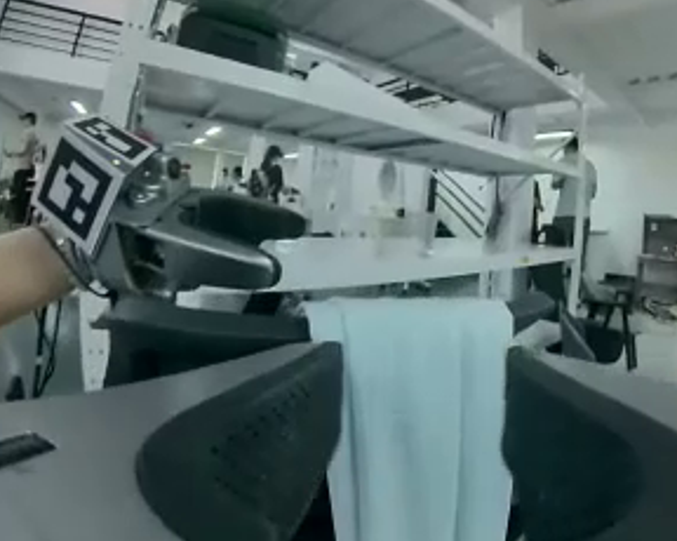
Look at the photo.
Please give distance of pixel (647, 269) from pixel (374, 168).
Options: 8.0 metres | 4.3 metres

4.3 metres

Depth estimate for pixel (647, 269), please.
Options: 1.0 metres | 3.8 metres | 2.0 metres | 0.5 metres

3.8 metres

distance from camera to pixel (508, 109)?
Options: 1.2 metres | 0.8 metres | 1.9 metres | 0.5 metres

1.9 metres

